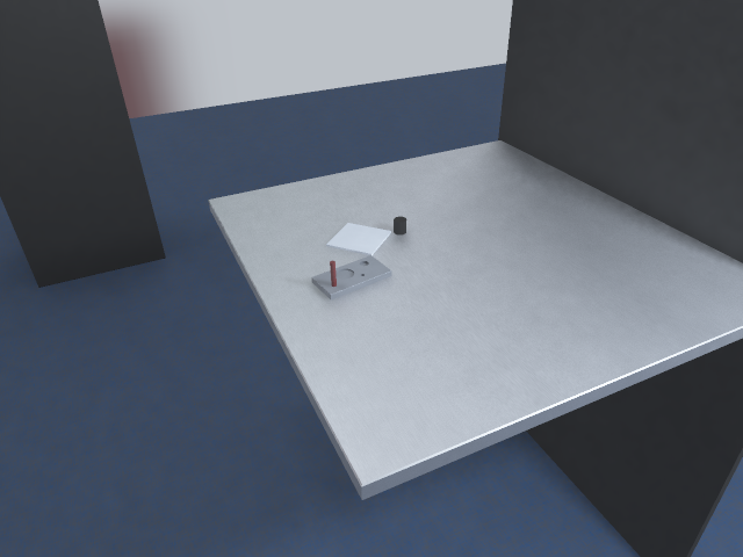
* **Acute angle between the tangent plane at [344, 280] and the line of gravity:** 84 degrees
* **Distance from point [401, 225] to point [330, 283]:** 24 cm
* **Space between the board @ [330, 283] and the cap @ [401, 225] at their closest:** 11 cm
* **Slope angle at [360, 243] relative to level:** 0 degrees
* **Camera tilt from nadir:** 56 degrees
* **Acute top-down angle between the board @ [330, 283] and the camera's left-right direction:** 34 degrees
